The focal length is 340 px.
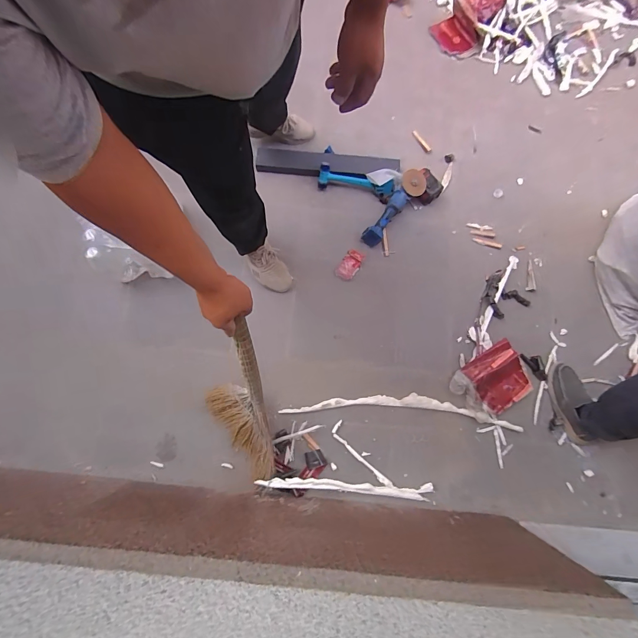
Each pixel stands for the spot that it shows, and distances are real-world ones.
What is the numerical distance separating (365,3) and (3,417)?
5.113 feet

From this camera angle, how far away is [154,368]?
123.5 cm

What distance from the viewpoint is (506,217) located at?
1.301 metres

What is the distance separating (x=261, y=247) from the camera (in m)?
1.164

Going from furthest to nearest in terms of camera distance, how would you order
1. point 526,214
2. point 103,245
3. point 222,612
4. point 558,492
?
point 526,214 > point 558,492 > point 103,245 > point 222,612

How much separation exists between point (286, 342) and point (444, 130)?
1.072 m

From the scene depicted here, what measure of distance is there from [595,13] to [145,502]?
245.1 cm

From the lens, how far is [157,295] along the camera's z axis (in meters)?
1.282

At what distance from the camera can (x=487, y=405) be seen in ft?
3.870

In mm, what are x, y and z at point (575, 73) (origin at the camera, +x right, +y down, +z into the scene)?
(1044, -999, 1358)

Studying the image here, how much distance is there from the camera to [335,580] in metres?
0.662

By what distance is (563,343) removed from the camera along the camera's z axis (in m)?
1.223

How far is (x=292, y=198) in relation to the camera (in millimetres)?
1299

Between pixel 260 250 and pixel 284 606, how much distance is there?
0.937 metres

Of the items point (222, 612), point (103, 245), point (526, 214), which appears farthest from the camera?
point (526, 214)

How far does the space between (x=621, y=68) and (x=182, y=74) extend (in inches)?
70.68

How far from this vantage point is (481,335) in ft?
4.040

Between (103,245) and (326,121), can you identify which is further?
(326,121)

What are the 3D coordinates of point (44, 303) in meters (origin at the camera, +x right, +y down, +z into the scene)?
(-1.085, -0.063, 1.365)

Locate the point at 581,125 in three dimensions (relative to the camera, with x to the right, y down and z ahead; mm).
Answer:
(1047, -772, 1333)

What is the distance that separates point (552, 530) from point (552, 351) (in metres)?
0.584

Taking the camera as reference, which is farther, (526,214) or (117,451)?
(526,214)

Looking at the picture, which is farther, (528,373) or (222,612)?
(528,373)
